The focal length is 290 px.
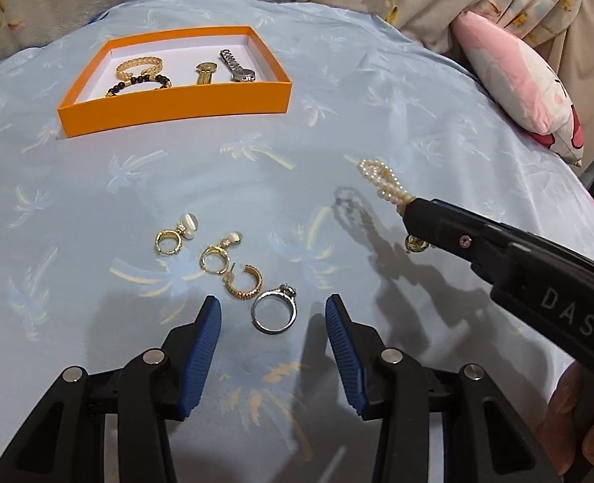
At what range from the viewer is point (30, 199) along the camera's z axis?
0.444 ft

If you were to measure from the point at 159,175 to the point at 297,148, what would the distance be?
0.10 m

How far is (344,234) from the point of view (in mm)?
169

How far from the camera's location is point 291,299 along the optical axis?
0.14 metres

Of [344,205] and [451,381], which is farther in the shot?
[344,205]

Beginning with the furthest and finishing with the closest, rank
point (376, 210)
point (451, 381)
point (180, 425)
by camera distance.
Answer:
point (376, 210)
point (180, 425)
point (451, 381)

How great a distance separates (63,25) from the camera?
27.1 cm

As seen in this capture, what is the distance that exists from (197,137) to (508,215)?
288 mm

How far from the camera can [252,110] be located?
0.23 meters

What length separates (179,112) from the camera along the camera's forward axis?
206mm

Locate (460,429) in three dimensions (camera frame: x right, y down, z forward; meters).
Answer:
(0.044, 0.050, 0.055)

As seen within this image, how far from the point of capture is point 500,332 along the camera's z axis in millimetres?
146

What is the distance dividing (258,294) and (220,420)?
6.3cm

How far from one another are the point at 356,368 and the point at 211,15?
482 mm

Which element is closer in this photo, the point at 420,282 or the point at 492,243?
the point at 492,243

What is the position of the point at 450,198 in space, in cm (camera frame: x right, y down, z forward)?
(12.9, -3.4, 21.3)

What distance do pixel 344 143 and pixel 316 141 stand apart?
2.5cm

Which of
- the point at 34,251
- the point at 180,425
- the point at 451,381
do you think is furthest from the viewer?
the point at 34,251

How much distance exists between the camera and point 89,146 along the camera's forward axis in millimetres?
176

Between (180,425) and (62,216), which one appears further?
(62,216)

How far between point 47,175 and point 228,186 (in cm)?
14.6

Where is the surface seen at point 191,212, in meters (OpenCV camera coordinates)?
(-0.061, -0.016, 0.157)

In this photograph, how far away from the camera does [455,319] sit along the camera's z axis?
0.483ft
